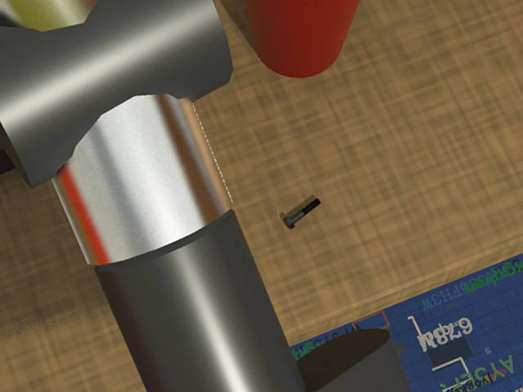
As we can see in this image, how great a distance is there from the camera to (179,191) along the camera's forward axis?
16.21 inches

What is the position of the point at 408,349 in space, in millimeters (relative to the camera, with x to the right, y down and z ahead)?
(166, 173, 1437)

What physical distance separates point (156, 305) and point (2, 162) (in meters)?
0.287

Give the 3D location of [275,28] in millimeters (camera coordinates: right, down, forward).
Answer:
(7, -87, 659)

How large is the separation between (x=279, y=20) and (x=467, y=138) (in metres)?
0.133

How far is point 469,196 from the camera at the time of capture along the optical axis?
2.271 feet

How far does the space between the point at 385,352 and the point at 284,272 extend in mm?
209

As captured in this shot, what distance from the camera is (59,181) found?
1.378 feet

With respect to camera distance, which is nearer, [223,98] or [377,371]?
[377,371]

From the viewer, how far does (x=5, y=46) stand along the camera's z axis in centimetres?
38.6

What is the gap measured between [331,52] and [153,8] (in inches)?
12.21

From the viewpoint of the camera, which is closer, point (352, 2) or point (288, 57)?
point (352, 2)

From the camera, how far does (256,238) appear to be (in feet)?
2.237

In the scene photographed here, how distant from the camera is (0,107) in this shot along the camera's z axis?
15.18 inches

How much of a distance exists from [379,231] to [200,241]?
281 millimetres

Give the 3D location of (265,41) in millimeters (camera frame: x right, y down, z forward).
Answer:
(2, -84, 685)

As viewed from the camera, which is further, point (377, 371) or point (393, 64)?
point (393, 64)

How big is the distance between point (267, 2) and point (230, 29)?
0.098 m

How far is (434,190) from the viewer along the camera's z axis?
2.275 ft

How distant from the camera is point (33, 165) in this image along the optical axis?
0.402 m

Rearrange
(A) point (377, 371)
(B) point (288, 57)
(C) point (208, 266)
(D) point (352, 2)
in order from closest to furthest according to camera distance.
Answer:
(C) point (208, 266)
(A) point (377, 371)
(D) point (352, 2)
(B) point (288, 57)

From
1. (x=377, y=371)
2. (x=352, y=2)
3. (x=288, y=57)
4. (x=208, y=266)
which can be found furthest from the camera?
(x=288, y=57)

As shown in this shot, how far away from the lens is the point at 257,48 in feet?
2.335
